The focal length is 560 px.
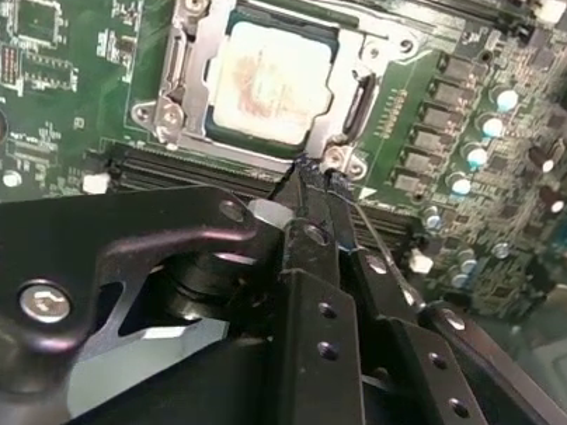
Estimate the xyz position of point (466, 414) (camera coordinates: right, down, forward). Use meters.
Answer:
(0.027, 0.030, 0.082)

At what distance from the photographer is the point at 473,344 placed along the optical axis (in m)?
0.11

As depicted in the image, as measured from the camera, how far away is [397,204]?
10.00 inches

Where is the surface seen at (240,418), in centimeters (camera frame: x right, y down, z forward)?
(-0.5, 2.6, 7.1)

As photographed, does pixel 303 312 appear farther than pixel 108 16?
No

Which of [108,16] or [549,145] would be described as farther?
[549,145]

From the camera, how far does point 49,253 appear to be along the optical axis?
0.249 feet

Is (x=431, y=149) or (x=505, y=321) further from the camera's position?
(x=505, y=321)

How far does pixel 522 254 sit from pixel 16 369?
252mm

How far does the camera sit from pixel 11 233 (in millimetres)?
75

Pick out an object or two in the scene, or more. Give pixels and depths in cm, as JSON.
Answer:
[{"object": "green board", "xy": [38, 31], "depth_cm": 21.3}, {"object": "socket", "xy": [171, 111], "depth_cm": 22.3}, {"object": "cpu", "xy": [274, 77], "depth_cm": 21.5}, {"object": "cover", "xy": [192, 52], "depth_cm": 21.2}]

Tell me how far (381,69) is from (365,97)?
13 mm

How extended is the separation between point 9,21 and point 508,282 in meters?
0.25

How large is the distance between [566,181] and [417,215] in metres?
0.07

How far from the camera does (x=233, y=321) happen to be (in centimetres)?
11.1

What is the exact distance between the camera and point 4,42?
8.46 inches

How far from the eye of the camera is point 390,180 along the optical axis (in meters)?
0.25

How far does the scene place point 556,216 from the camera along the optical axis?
25.8 centimetres
